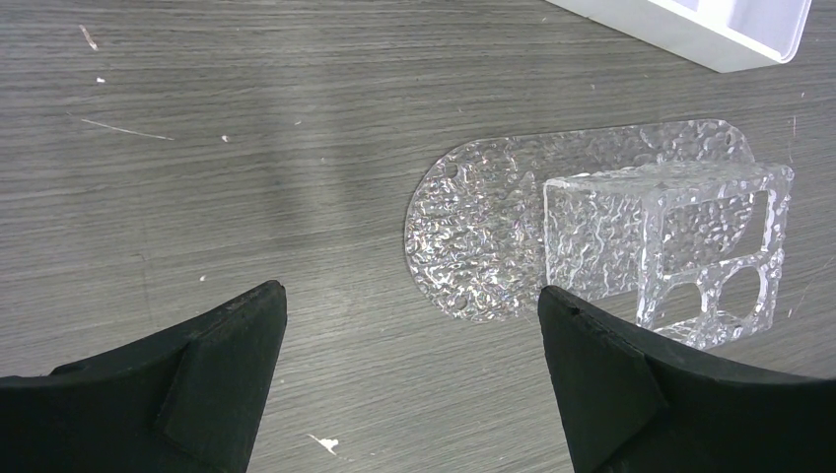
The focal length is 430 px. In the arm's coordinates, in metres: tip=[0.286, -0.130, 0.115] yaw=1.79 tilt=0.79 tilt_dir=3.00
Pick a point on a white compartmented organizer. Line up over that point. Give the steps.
White compartmented organizer: pixel (732, 34)
Going straight down, the gripper lands at: (353, 245)
Gap right in the picture ≈ 0.223 m
Gap up in the picture ≈ 0.123 m
Picture right, in the arm's axes = (cos(yaw), sin(yaw)) = (cos(1.79), sin(1.79)) = (-0.217, 0.976)
Picture up, in the arm's axes = (-sin(yaw), cos(yaw)) = (-0.976, -0.217)
Move = gap right × picture right + gap up × picture up = 0.223 × (-0.217, 0.976) + 0.123 × (-0.976, -0.217) = (-0.168, 0.191) m
Target = tip + move = (0.286, -0.130) + (-0.168, 0.191) = (0.118, 0.061) m
Length of the move = √((-0.168)² + 0.191²) = 0.254 m
Lined up to begin with (within 0.02 m)? 0.254 ≥ 0.02, so no
